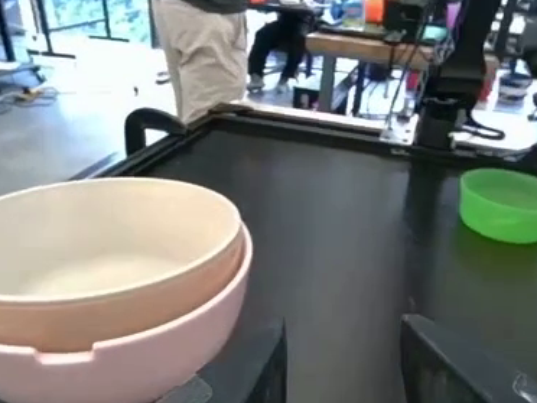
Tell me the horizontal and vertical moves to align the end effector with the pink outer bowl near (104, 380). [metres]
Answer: 0.104 metres left and 0.077 metres down.
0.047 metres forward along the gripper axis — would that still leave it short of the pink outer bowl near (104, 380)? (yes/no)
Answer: Yes.
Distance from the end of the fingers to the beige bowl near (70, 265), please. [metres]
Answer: 0.286 metres.
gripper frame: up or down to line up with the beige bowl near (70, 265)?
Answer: Down.
